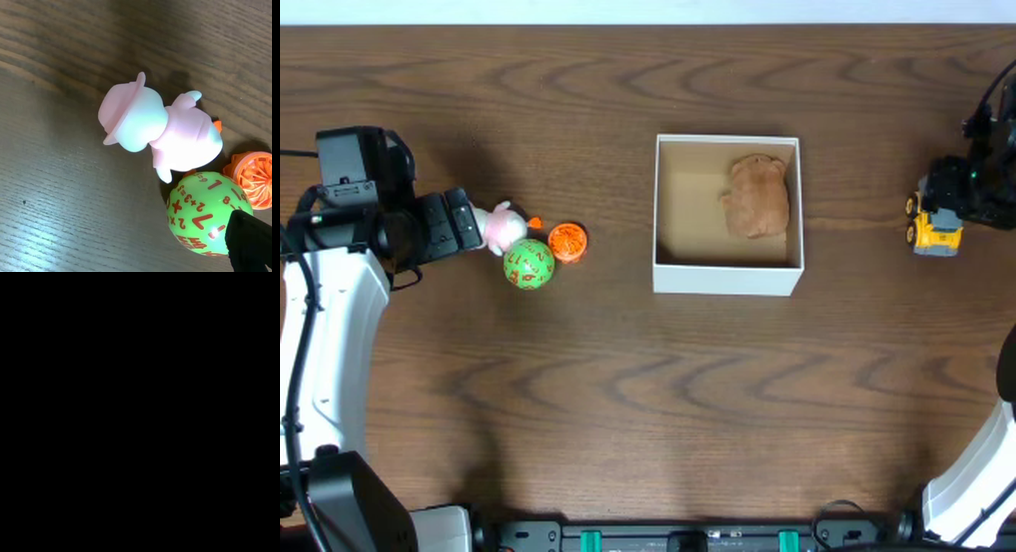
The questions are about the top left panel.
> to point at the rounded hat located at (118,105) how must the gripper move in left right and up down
0.010 m right / 0.012 m up
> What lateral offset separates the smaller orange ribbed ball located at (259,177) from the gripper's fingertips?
0.136 m right
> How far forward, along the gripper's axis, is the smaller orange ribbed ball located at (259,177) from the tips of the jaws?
about 0.106 m
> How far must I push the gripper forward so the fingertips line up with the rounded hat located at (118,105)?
about 0.105 m
